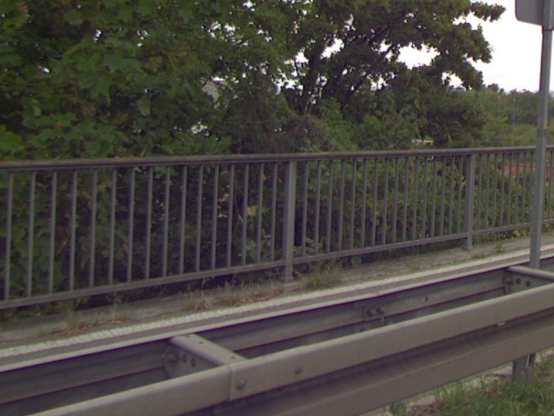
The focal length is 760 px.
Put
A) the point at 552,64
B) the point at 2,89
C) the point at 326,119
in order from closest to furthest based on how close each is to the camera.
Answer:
the point at 552,64 < the point at 2,89 < the point at 326,119

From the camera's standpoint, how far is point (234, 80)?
30.5 ft

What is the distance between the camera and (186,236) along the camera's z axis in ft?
31.1

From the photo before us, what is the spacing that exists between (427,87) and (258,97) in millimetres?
3542

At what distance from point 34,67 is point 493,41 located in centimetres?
814

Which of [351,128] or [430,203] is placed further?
[351,128]

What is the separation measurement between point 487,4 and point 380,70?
186 cm

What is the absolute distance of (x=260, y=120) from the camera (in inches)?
385

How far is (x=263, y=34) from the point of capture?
29.6 feet

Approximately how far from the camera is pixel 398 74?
11.8m

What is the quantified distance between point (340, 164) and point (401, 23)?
3100 mm

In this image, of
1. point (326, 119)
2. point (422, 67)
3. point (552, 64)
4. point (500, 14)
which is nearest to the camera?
point (552, 64)

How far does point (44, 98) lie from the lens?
6.31 metres

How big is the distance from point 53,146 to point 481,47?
6561 millimetres

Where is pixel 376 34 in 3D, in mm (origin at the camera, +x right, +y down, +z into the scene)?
(1524, -2545, 11332)

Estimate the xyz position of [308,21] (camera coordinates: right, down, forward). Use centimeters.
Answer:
(45, -250, 1042)

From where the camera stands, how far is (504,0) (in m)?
10.7

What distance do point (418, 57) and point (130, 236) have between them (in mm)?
7175

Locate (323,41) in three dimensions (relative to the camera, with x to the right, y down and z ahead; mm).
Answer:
(724, -2426, 11392)

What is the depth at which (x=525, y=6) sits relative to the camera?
3.76 m

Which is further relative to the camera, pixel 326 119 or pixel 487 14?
pixel 487 14

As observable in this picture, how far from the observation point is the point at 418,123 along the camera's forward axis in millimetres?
11376
